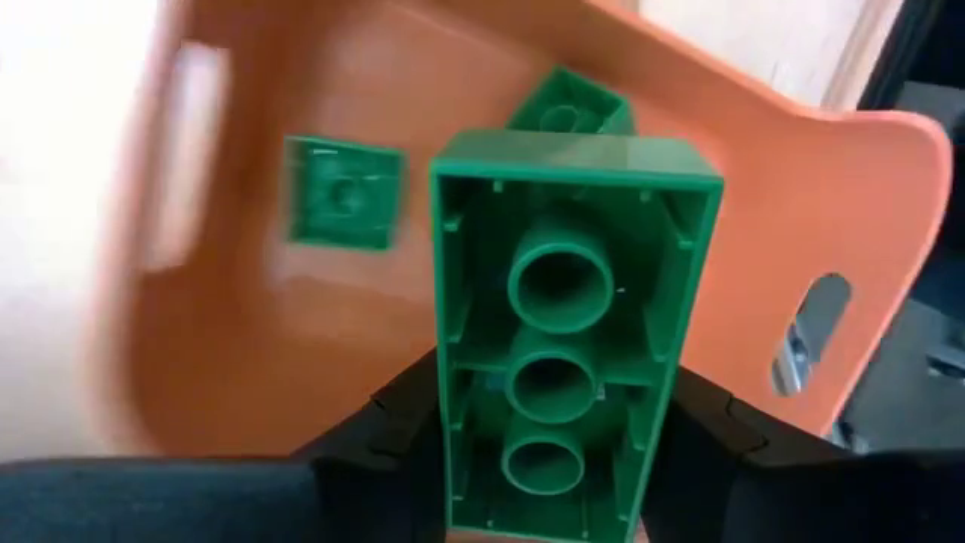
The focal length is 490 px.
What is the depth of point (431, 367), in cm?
8.8
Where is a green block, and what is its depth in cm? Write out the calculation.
Location: (347, 174)
Opposite edges: (291, 189), (398, 199)
Span in pixels = sqrt((398 - 291)^2 + (199 - 189)^2) = 107 px
Physical span ≈ 3.5 cm
Depth = focal length * physical span / span in pixels = 490 * 3.5 / 107 = 16.0 cm
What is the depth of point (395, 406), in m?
0.072
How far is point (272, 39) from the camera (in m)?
0.131
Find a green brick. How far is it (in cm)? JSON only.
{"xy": [575, 106], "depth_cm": 16.8}
